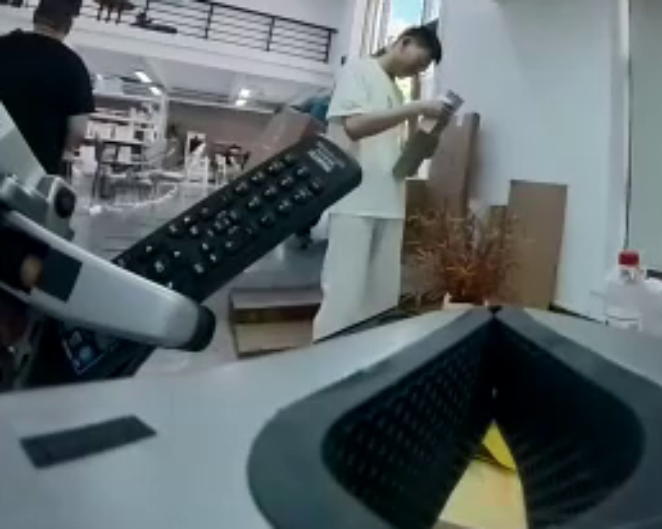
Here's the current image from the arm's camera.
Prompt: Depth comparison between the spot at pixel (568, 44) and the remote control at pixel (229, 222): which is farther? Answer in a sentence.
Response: Comparing how far the spot at pixel (568, 44) and the remote control at pixel (229, 222) are from the camera, the farther is the spot at pixel (568, 44).

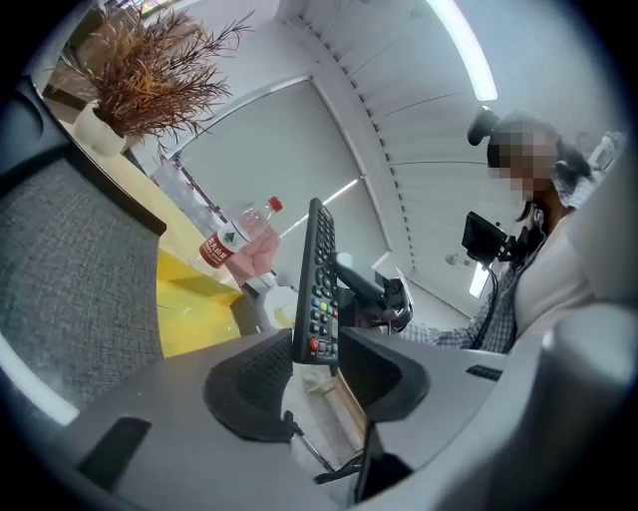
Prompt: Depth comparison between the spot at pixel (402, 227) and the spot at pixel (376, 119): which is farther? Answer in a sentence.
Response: Comparing how far the spot at pixel (402, 227) and the spot at pixel (376, 119) are from the camera, the farther is the spot at pixel (402, 227).

